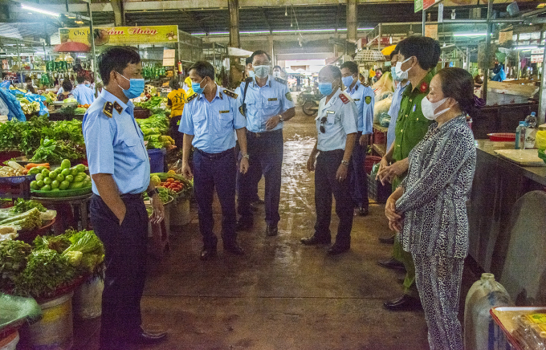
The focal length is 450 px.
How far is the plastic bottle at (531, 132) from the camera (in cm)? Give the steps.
Opposite edges: (532, 111), (531, 148)
Actual size ≈ 29.9 cm
Size in the image = √((532 − 531)² + (148 − 111)²) = 37 px
Depth = focal length × actual size / size in the image = 450 × 29.9 / 37 = 363.6 cm
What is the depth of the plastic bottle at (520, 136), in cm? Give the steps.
Opposite edges: (521, 121), (519, 149)
Actual size ≈ 23.3 cm
Size in the image = √((521 − 519)² + (149 − 121)²) = 28 px
Depth = focal length × actual size / size in the image = 450 × 23.3 / 28 = 374.5 cm
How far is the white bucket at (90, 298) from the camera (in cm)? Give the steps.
Opposite edges: (90, 279), (90, 319)
Actual size ≈ 30.0 cm
Size in the image = 319 − 279 = 40 px
Depth = focal length × actual size / size in the image = 450 × 30.0 / 40 = 337.5 cm
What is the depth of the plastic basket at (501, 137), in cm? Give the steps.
Opposite edges: (488, 136), (515, 136)
Actual size ≈ 26.8 cm
Size in the image = 515 − 488 = 27 px
Depth = focal length × actual size / size in the image = 450 × 26.8 / 27 = 446.7 cm
